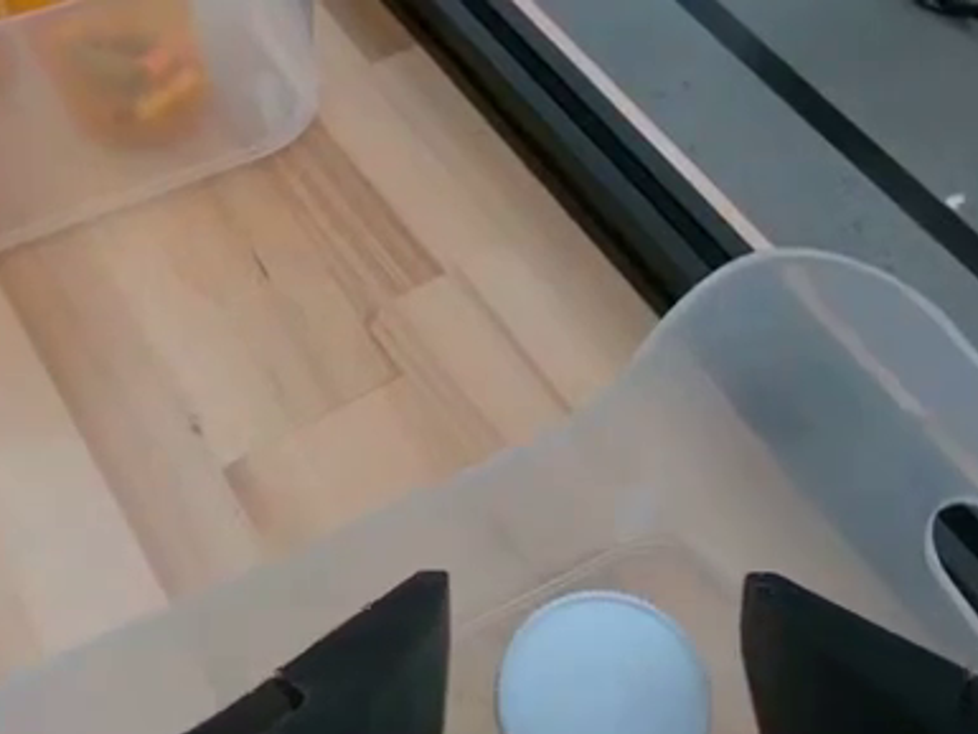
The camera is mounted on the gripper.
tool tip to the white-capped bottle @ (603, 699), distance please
16 millimeters
